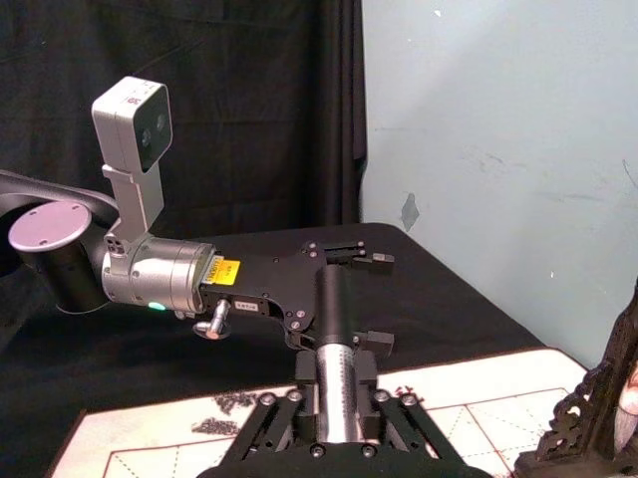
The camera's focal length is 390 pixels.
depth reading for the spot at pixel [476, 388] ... 375 mm
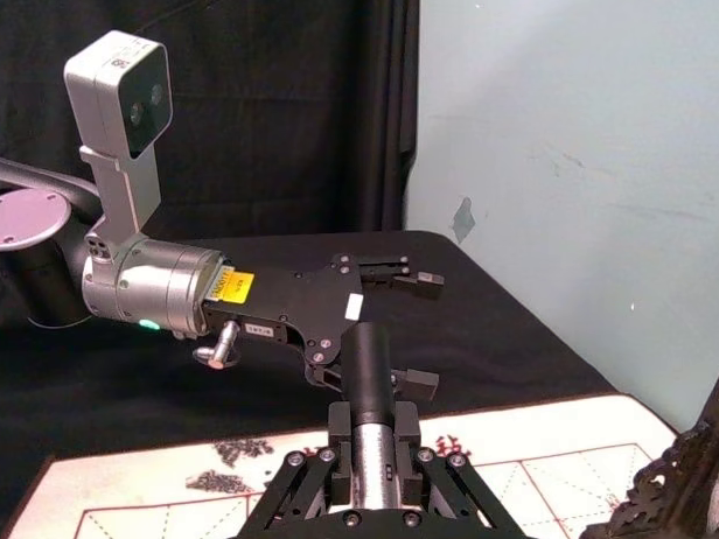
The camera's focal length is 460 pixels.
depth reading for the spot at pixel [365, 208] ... 873 mm
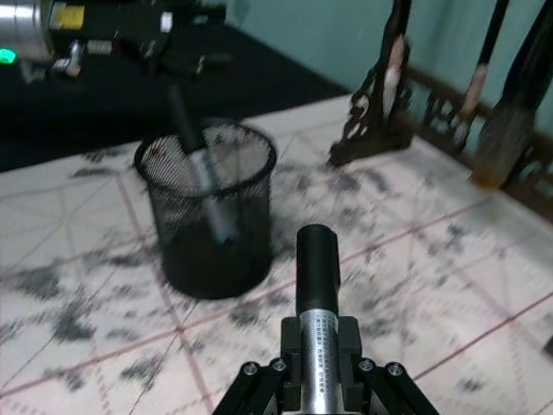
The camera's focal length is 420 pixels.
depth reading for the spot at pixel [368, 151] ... 437 mm
